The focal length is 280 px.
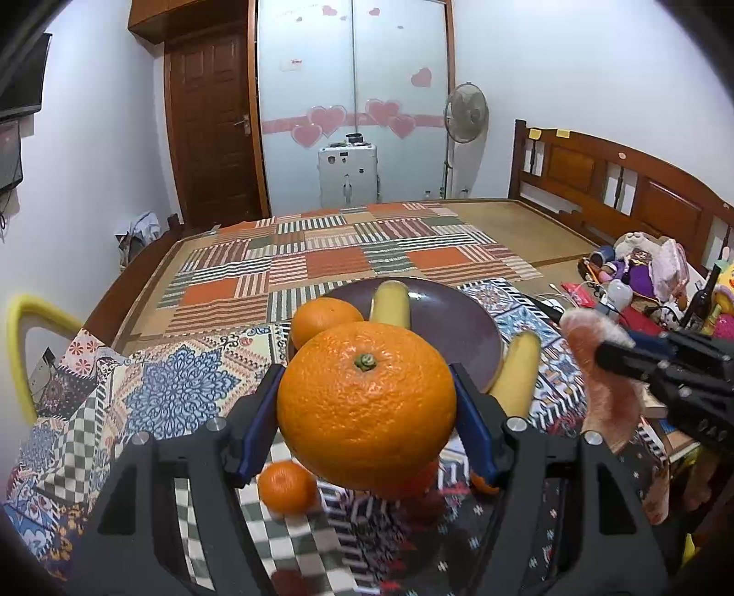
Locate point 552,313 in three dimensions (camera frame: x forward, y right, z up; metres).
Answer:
(0.428, 0.331, -0.033)

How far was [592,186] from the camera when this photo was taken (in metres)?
0.939

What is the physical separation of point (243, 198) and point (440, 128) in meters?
1.867

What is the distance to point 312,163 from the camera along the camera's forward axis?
6.197 ft

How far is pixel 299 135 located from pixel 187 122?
1237 mm

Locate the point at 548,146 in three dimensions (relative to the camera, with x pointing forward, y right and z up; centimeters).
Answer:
(113.3, 97.4, 80.6)

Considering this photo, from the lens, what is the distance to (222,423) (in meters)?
0.071

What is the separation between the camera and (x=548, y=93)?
98.6cm

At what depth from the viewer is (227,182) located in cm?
225.5

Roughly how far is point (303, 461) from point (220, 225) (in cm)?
284.1

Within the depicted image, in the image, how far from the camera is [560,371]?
0.224m

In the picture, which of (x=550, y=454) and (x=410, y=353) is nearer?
(x=550, y=454)

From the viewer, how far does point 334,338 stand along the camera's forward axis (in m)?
0.099

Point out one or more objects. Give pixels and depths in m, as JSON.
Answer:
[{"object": "patterned cloth", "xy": [175, 390], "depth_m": 0.221}, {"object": "purple plate", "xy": [454, 321], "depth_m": 0.278}]

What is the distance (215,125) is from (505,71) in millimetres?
2371

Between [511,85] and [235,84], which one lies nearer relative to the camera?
[511,85]

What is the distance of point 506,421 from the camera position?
0.238 feet

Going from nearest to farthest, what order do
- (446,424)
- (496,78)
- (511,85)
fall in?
1. (446,424)
2. (511,85)
3. (496,78)
